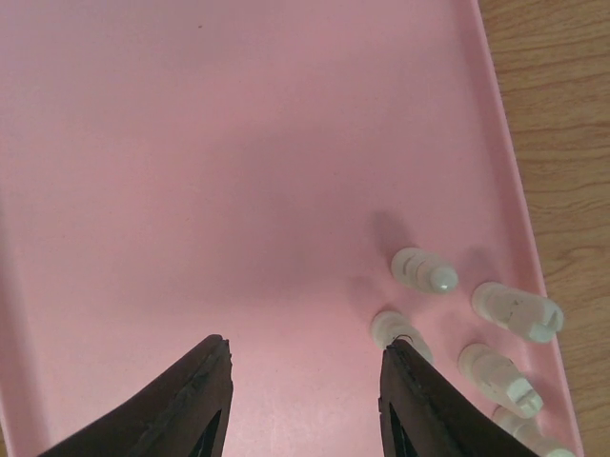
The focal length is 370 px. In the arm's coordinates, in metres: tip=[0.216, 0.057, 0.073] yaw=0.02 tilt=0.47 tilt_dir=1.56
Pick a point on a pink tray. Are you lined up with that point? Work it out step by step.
Pink tray: pixel (221, 166)
Going straight down, the gripper lands at: (307, 311)
Gap right in the image ≈ -0.037 m
Gap up in the image ≈ 0.062 m
Image right, in the arm's axes = (cos(yaw), sin(yaw)) = (cos(0.02), sin(0.02)) = (1.000, 0.020)
Image up, in the arm's axes = (-sin(yaw), cos(yaw)) = (-0.020, 1.000)
Move = gap right × image right + gap up × image up = -0.037 × (1.000, 0.020) + 0.062 × (-0.020, 1.000) = (-0.038, 0.061) m
New position = tip + move = (0.216, 0.057) + (-0.038, 0.061) = (0.178, 0.118) m
Distance to move = √((-0.038)² + 0.061²) = 0.072 m
Lined up (within 0.02 m)? 0.072 ≥ 0.02, so no
